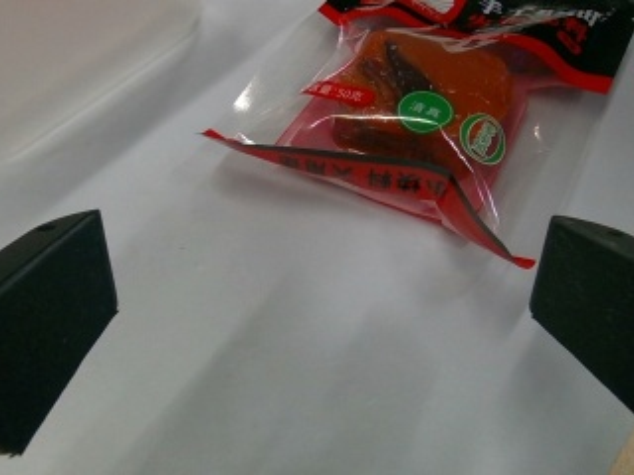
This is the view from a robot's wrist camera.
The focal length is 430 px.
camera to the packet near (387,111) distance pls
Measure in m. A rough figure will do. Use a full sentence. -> From where the picture was taken, the packet near (387,111) is about 0.14 meters away.
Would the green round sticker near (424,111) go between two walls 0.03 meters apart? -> Yes
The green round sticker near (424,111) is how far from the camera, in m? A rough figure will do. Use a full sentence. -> The green round sticker near (424,111) lies at roughly 0.13 meters from the camera.
